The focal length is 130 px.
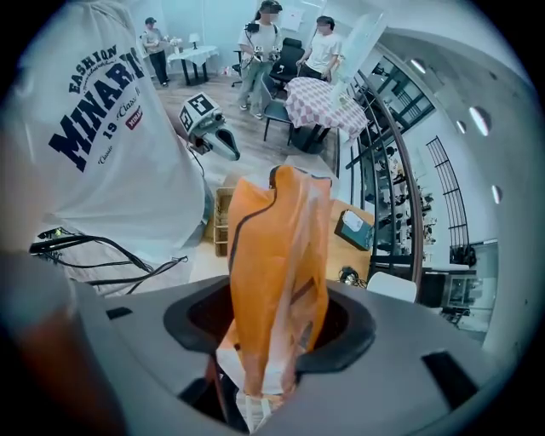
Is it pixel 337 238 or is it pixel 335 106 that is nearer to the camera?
pixel 337 238

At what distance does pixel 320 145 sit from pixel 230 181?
5.947ft

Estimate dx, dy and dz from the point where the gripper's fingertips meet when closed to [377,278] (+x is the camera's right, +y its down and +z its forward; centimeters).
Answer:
(48.1, 22.6, 32.8)

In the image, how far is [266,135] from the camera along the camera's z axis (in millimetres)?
1723

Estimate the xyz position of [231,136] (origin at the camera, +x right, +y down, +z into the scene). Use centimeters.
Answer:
(-10.6, -21.4, 31.4)

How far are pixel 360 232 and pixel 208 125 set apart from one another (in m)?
0.842

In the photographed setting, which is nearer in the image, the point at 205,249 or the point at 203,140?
the point at 203,140

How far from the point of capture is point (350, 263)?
2.221ft

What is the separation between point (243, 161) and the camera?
61.93 inches

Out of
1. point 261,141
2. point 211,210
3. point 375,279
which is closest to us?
point 375,279

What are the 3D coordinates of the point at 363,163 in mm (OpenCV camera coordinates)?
(1190, -647, 1370)

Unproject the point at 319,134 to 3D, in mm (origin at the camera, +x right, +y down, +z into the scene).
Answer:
(852, -1374, 1909)

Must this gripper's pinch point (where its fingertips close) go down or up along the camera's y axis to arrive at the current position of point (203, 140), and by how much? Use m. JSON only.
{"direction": "up", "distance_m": 0.250}

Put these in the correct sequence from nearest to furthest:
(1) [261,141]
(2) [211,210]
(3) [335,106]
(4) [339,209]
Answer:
(2) [211,210], (4) [339,209], (3) [335,106], (1) [261,141]

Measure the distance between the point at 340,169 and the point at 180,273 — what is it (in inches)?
95.08

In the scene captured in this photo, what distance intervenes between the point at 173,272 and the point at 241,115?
238.8cm

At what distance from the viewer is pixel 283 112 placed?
4.347 feet

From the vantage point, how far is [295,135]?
1.786 m

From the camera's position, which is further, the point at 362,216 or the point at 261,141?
the point at 261,141

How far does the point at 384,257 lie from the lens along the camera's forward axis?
78.8cm

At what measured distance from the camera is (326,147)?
1874mm

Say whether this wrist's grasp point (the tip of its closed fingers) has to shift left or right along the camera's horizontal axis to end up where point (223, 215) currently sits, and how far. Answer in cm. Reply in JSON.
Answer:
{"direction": "left", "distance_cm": 22.4}

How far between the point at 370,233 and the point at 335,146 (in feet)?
6.141

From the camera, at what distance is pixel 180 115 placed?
0.773ft

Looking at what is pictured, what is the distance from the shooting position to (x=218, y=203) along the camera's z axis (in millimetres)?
585

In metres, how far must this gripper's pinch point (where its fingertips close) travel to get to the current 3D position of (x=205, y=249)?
0.594

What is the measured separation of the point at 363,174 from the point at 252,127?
1670 mm
